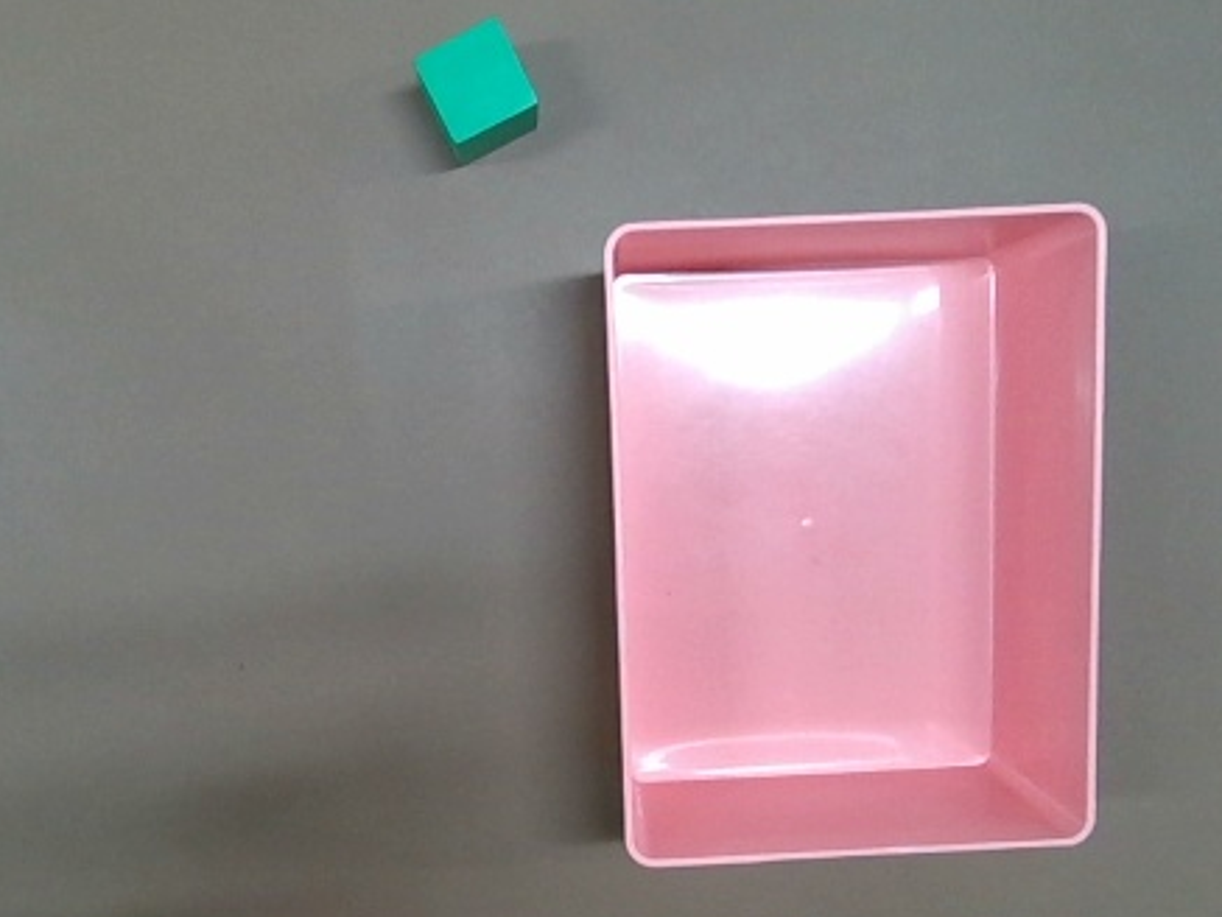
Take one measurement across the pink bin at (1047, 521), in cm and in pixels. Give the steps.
True size: about 25.2 cm
Opposite edges: (616, 545), (1097, 528)
Size in pixels = sqrt((1097 - 616)^2 + (545 - 528)^2) = 481 px
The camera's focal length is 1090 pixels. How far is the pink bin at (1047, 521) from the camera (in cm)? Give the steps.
Distance from the camera = focal length * true size / size in pixels = 1090 * 25.2 / 481 = 57.1 cm
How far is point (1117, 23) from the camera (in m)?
0.59
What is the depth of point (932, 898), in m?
0.66
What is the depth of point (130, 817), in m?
0.65
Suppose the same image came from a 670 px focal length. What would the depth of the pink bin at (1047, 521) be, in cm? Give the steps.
Distance from the camera = focal length * true size / size in pixels = 670 * 25.2 / 481 = 35.1 cm
